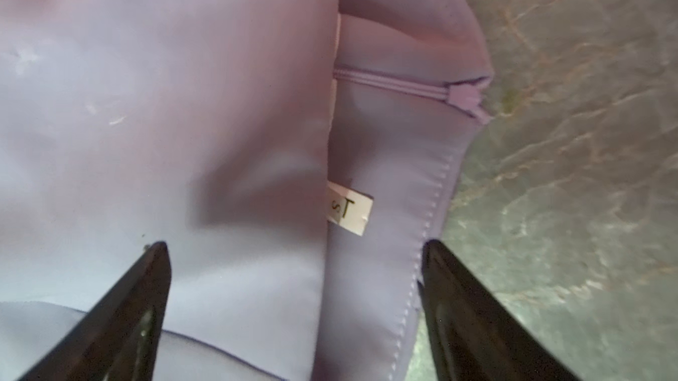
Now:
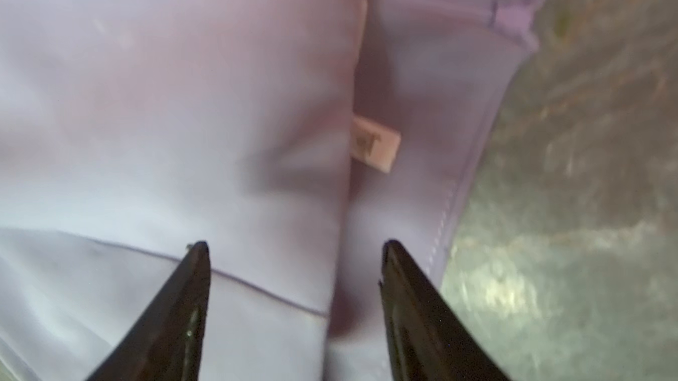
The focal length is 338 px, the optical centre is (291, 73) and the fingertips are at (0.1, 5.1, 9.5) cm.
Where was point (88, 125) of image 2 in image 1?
[73, 201]
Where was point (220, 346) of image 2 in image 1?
out of view
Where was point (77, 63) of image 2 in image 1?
[62, 144]
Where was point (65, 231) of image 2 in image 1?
[46, 302]
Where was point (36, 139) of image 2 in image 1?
[24, 216]
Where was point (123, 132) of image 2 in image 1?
[106, 210]
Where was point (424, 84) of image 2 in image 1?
[391, 153]
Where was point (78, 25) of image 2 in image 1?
[65, 109]
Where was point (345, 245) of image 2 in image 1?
[324, 309]
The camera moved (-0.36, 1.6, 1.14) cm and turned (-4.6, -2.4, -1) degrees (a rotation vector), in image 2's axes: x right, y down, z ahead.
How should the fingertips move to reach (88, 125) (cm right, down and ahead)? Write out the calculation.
In image 1: (73, 201)
Lens distortion: small, but non-square pixels can throw off triangulation
Estimated depth ≈ 11.0 cm
Right of the camera = (x − centre x) × depth / focal length = (88 − 291) × 11.0 / 338 = -6.6 cm
Down from the camera = (y − centre y) × depth / focal length = (125 − 73) × 11.0 / 338 = 1.7 cm
From the fingertips = (right, down, depth) − fingertips = (-6.6, 1.7, 11.0) − (0.1, 5.1, 9.5) = (-6.7, -3.4, 1.5) cm
Between the fingers? no
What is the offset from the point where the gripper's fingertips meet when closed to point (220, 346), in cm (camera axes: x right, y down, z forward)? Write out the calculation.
In image 1: out of view, so can't triangulate
Estimated depth ≈ 12.5 cm
Right of the camera ≈ -2.6 cm
Down from the camera ≈ 9.4 cm
From the fingertips = (right, down, depth) − fingertips = (-2.6, 9.4, 12.5) − (0.1, 5.1, 9.5) = (-2.7, 4.3, 3.0) cm
Between the fingers? no
